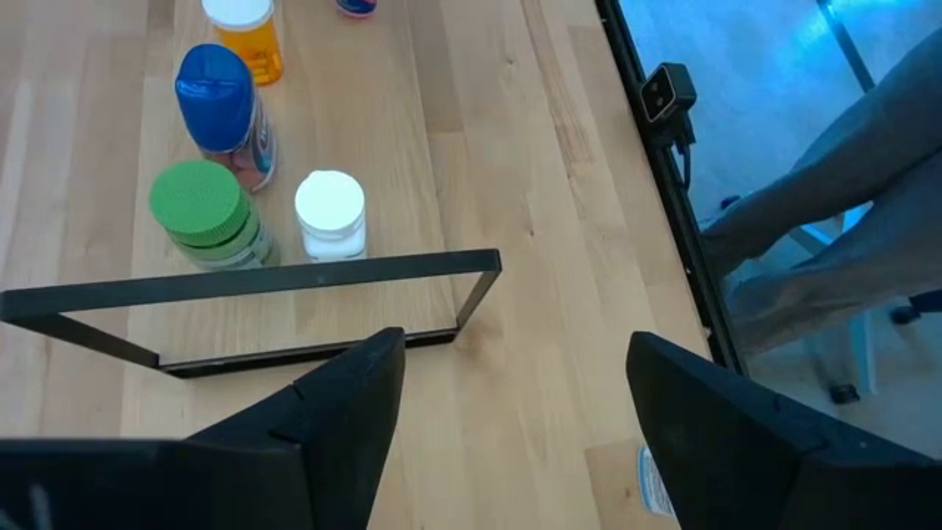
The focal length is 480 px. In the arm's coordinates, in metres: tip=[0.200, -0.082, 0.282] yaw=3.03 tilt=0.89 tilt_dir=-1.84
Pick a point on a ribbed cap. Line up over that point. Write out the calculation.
Ribbed cap: at (200, 206)
Going straight down, the gripper lands at: (416, 486)
Gap right in the image ≈ -0.135 m
Gap up in the image ≈ 0.115 m
Image right, in the arm's axes = (cos(yaw), sin(yaw)) = (cos(3.03), sin(3.03)) = (-0.994, 0.111)
Image up, in the arm's axes = (-sin(yaw), cos(yaw)) = (-0.111, -0.994)
Move = gap right × image right + gap up × image up = -0.135 × (-0.994, 0.111) + 0.115 × (-0.111, -0.994) = (0.121, -0.129) m
New position = tip + move = (0.200, -0.082) + (0.121, -0.129) = (0.321, -0.211) m
Distance to move = √(0.121² + (-0.129)²) = 0.177 m
Already lined up (within 0.02 m)? 0.177 ≥ 0.02, so no
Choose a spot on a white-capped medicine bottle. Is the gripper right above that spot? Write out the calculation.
White-capped medicine bottle: at (328, 198)
Going straight down, the gripper lands at: (416, 486)
Gap right in the image ≈ -0.073 m
Gap up in the image ≈ 0.137 m
Image right, in the arm's axes = (cos(yaw), sin(yaw)) = (cos(3.03), sin(3.03)) = (-0.994, 0.111)
Image up, in the arm's axes = (-sin(yaw), cos(yaw)) = (-0.111, -0.994)
Move = gap right × image right + gap up × image up = -0.073 × (-0.994, 0.111) + 0.137 × (-0.111, -0.994) = (0.057, -0.144) m
New position = tip + move = (0.200, -0.082) + (0.057, -0.144) = (0.257, -0.226) m
Distance to move = √(0.057² + (-0.144)²) = 0.155 m
Lined up (within 0.02 m)? 0.155 ≥ 0.02, so no
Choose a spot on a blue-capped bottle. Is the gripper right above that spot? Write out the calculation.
Blue-capped bottle: at (217, 96)
Going straight down, the gripper lands at: (416, 486)
Gap right in the image ≈ -0.143 m
Gap up in the image ≈ 0.188 m
Image right, in the arm's axes = (cos(yaw), sin(yaw)) = (cos(3.03), sin(3.03)) = (-0.994, 0.111)
Image up, in the arm's axes = (-sin(yaw), cos(yaw)) = (-0.111, -0.994)
Move = gap right × image right + gap up × image up = -0.143 × (-0.994, 0.111) + 0.188 × (-0.111, -0.994) = (0.121, -0.203) m
New position = tip + move = (0.200, -0.082) + (0.121, -0.203) = (0.321, -0.285) m
Distance to move = √(0.121² + (-0.203)²) = 0.236 m
Lined up (within 0.02 m)? 0.236 ≥ 0.02, so no
